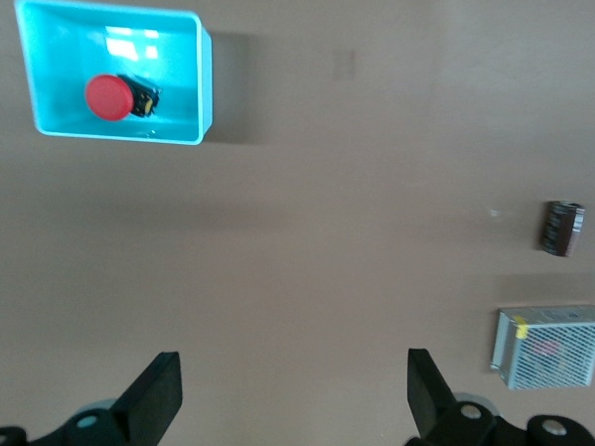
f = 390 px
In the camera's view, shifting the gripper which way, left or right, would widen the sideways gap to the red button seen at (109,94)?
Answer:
right
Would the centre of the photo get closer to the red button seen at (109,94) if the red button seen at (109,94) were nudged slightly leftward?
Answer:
no
